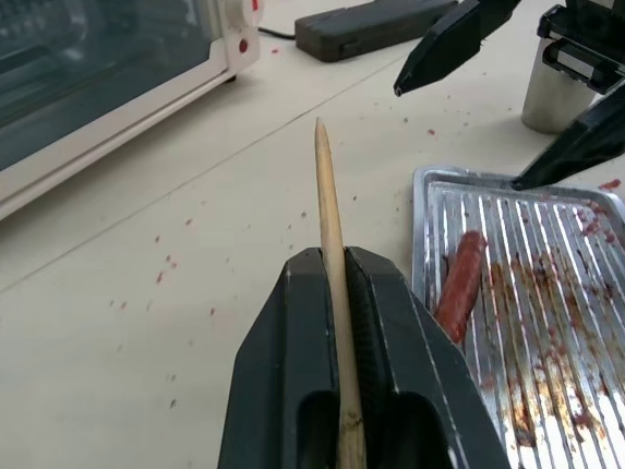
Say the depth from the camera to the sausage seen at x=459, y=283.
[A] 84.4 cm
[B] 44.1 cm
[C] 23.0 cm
[C]
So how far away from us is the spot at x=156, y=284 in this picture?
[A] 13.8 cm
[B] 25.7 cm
[B]
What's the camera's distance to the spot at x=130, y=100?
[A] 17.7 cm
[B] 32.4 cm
[B]
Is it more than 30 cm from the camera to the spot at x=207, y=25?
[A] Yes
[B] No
[A]
